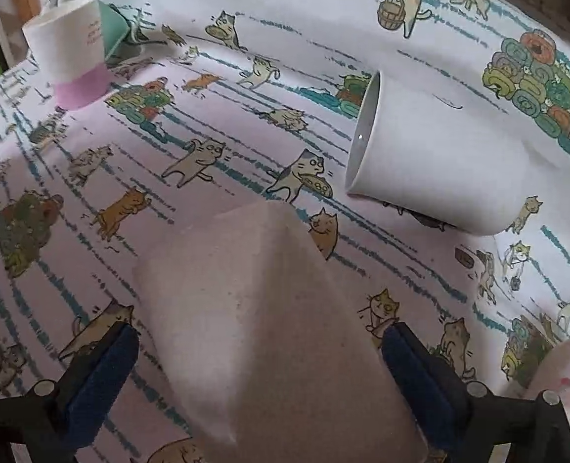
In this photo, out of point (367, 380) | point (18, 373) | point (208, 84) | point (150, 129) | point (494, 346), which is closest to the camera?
point (367, 380)

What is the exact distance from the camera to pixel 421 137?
14.0cm

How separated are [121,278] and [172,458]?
100 mm

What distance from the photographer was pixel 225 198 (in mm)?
188

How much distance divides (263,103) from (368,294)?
0.584ft

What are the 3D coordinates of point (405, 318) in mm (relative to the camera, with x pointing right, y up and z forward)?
(67, -48, 154)

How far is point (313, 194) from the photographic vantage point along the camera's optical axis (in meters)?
0.196

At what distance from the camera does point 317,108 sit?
0.249 m

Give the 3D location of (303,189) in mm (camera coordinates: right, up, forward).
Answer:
(12, 27, 197)

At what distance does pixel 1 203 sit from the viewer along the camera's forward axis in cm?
16.6

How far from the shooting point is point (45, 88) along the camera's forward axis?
265 millimetres

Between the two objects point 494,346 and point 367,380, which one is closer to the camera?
point 367,380

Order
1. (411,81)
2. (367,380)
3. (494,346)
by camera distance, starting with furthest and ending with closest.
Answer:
(411,81), (494,346), (367,380)

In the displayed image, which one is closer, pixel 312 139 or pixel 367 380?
pixel 367 380

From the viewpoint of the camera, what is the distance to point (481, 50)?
0.439 feet

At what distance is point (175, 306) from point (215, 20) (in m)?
0.259

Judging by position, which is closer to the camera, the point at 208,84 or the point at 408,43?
the point at 408,43

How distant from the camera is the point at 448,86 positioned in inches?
6.32

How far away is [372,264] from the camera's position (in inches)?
6.75

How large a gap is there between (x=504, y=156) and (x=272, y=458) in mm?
183

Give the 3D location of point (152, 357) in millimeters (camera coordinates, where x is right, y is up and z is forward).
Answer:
(-64, -62, 130)

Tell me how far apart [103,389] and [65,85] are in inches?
11.03

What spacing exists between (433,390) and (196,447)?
4.16 inches
